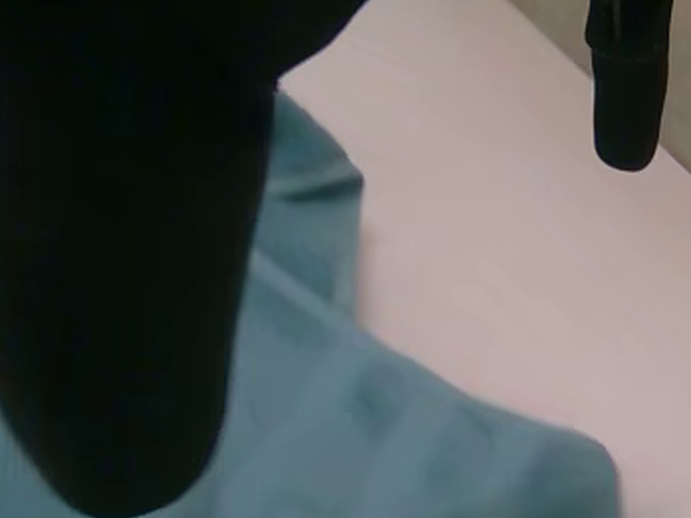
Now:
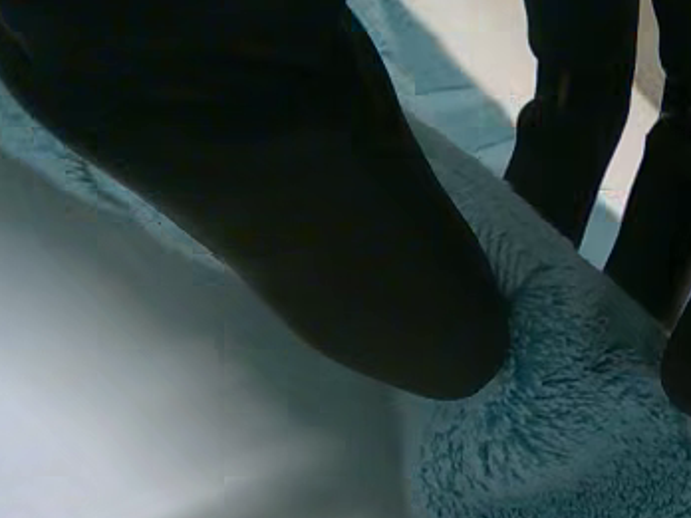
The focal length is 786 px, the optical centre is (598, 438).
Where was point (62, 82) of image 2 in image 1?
on the gripper
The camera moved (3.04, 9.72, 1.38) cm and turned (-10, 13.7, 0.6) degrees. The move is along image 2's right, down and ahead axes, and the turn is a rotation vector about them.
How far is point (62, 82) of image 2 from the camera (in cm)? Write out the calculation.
Match in image 1: it moves with the camera, so can't triangulate
Estimated depth ~ 6.0 cm
